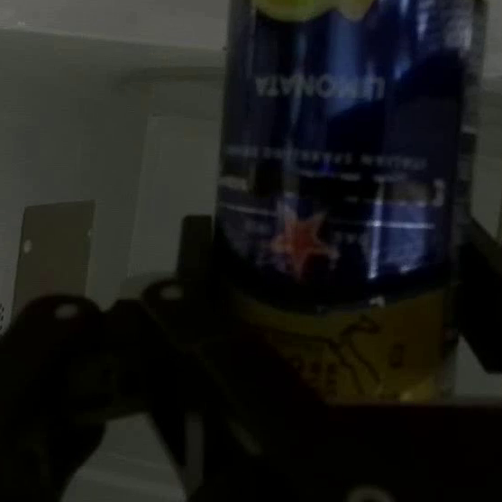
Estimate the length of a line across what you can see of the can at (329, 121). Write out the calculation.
Physical size ≈ 5.0 cm
Opposite edges: (224, 113), (474, 133)
Size in the image = √((474 − 224)² + (133 − 113)²) = 251 px
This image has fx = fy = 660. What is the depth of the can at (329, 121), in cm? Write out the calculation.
Depth = focal length × physical size / size in the image = 660 × 5.0 / 251 = 13.1 cm
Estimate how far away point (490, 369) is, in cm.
13.8
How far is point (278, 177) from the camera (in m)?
0.130
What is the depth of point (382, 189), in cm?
12.6
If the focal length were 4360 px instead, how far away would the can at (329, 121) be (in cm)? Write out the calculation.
Depth = focal length × physical size / size in the image = 4360 × 5.0 / 251 = 86.9 cm
